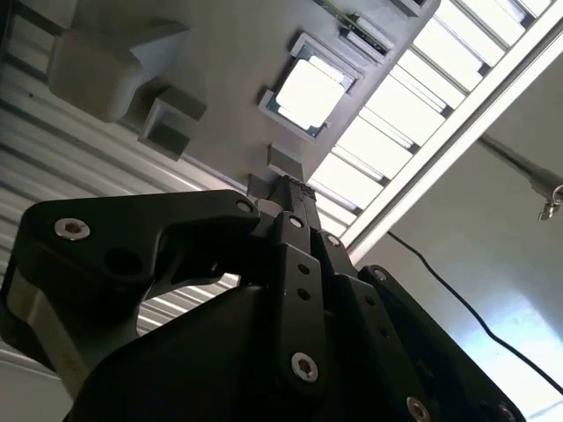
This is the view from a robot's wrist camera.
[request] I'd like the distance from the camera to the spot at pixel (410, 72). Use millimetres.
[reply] 278 mm.
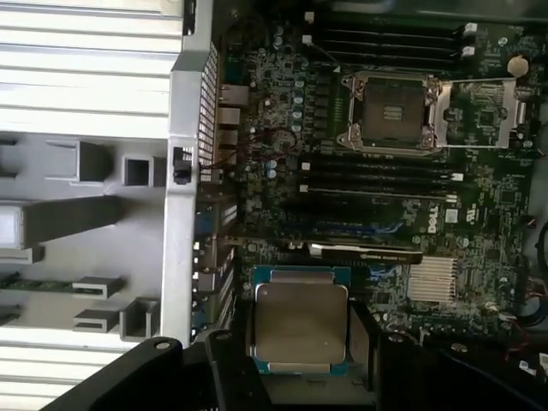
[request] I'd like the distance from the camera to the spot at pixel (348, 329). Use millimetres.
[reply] 159 mm.
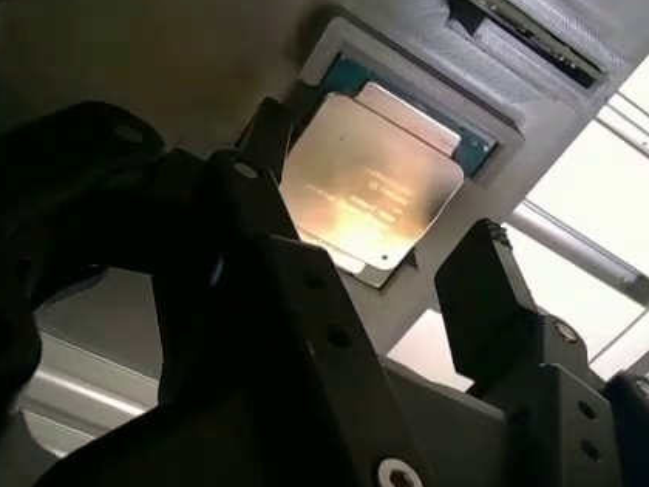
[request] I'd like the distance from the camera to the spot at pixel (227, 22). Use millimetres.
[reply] 148 mm.
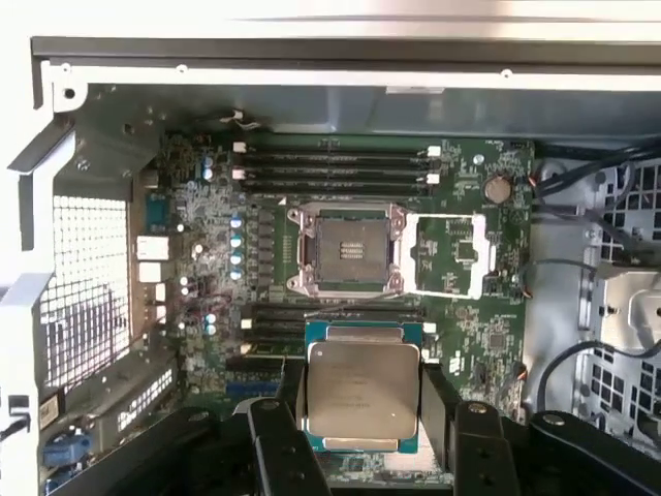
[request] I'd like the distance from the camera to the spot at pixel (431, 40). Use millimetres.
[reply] 168 mm.
